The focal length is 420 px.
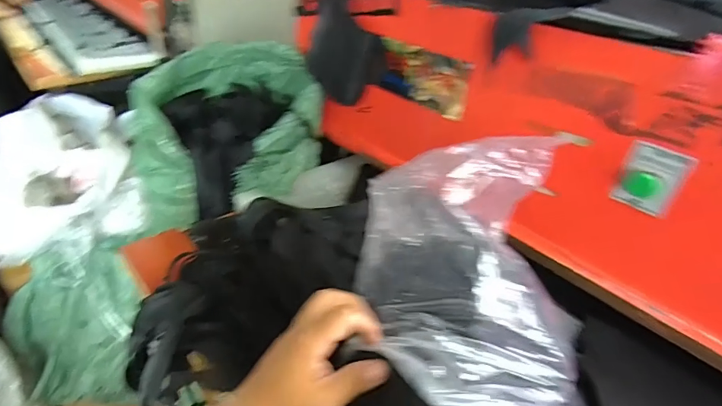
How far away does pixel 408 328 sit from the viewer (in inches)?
13.80

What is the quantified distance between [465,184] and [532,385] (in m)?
0.163

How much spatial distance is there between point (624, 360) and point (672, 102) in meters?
0.388

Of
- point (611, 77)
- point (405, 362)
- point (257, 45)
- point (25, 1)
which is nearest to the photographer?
point (405, 362)

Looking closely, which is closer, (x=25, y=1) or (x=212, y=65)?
(x=212, y=65)

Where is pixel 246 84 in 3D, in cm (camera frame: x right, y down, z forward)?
(-28.4, -29.4, 101.1)

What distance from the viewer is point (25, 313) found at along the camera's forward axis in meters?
1.241

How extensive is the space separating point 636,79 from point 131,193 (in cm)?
132.8

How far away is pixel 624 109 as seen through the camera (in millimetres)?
577

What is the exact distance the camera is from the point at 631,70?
54.9cm

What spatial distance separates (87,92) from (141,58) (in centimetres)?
23.1

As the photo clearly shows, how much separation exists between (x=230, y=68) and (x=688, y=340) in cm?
97.6

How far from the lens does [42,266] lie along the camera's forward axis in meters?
1.223

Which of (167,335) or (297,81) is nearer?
(167,335)

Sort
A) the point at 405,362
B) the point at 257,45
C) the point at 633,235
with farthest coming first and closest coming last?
1. the point at 257,45
2. the point at 633,235
3. the point at 405,362

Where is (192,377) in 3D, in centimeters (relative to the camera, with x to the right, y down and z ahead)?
(-23.4, 23.9, 56.9)

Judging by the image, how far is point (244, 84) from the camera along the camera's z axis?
3.307 ft

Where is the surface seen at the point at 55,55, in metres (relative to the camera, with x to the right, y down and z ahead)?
(-1.170, -0.562, 1.491)

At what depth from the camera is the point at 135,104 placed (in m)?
0.789

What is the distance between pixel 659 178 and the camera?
58.1 cm

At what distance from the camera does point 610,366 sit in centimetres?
69.9

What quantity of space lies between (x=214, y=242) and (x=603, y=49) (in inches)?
26.93

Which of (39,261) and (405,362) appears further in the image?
(39,261)
